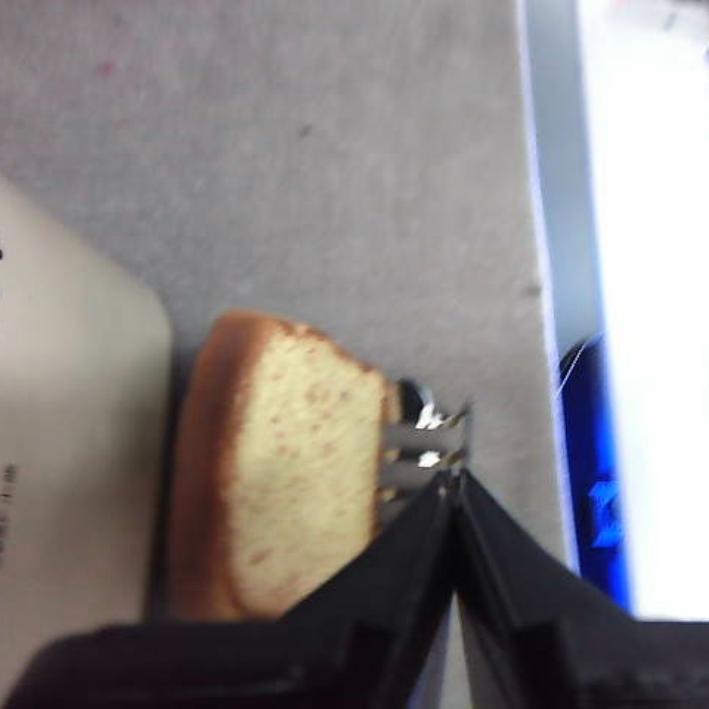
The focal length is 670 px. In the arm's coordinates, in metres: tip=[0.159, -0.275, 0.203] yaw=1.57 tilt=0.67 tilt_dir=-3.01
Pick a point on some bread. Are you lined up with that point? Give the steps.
Bread: pixel (275, 476)
Going straight down, the gripper lands at: (499, 535)
Error right in the picture ~ -0.069 m
Error up in the picture ~ 0.016 m
Picture right, in the arm's axes = (cos(yaw), sin(yaw)) = (cos(1.57), sin(1.57)) = (0.001, 1.000)
Picture up, in the arm's axes = (-sin(yaw), cos(yaw)) = (-1.000, 0.001)
Move = error right * picture right + error up * picture up = -0.069 * (0.001, 1.000) + 0.016 * (-1.000, 0.001) = (-0.016, -0.069) m
New position = tip + move = (0.159, -0.275) + (-0.016, -0.069) = (0.143, -0.344) m
Distance to move = sqrt((-0.016)**2 + (-0.069)**2) = 0.071 m
Lined up (within 0.02 m)? 0.071 >= 0.02, so no
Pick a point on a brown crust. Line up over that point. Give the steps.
Brown crust: pixel (200, 582)
Going straight down, the gripper lands at: (499, 535)
Error right in the picture ~ -0.085 m
Error up in the picture ~ -0.017 m
Picture right, in the arm's axes = (cos(yaw), sin(yaw)) = (cos(1.57), sin(1.57)) = (0.001, 1.000)
Picture up, in the arm's axes = (-sin(yaw), cos(yaw)) = (-1.000, 0.001)
Move = error right * picture right + error up * picture up = -0.085 * (0.001, 1.000) + (-0.017) * (-1.000, 0.001) = (0.017, -0.085) m
New position = tip + move = (0.159, -0.275) + (0.017, -0.085) = (0.176, -0.360) m
Distance to move = sqrt(0.017**2 + (-0.085)**2) = 0.087 m
Lined up before moving (within 0.02 m)? 0.087 >= 0.02, so no
